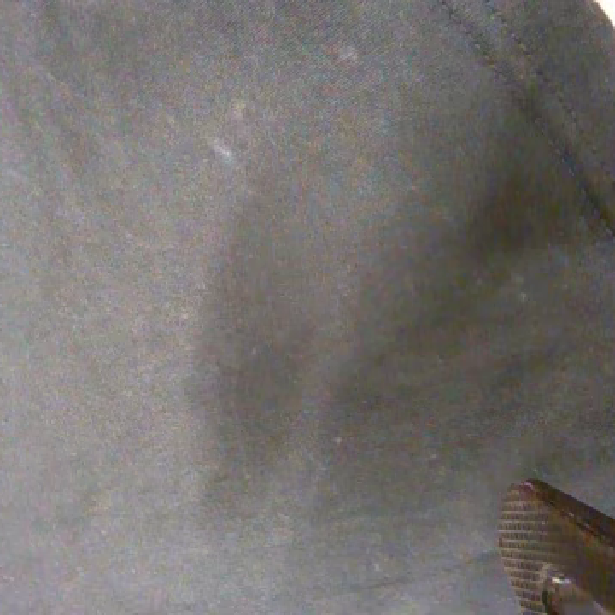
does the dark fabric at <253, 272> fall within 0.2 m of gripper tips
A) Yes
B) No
A
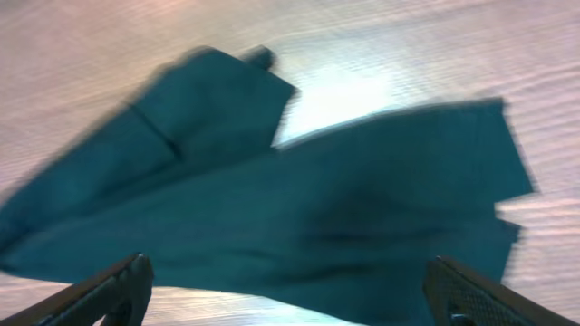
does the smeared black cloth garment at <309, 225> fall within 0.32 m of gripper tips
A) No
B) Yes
B
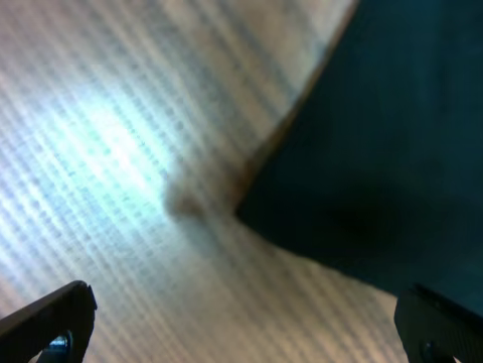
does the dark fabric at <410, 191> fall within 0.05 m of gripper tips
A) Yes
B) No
B
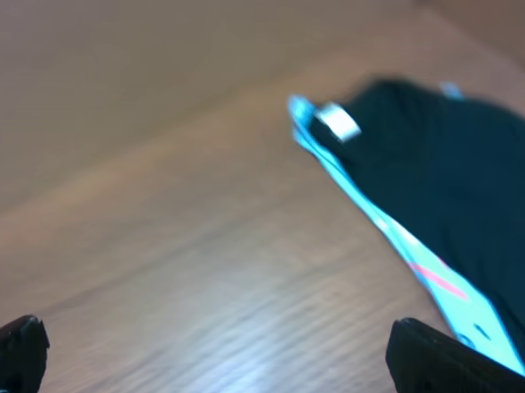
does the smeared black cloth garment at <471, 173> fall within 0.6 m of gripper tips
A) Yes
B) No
A
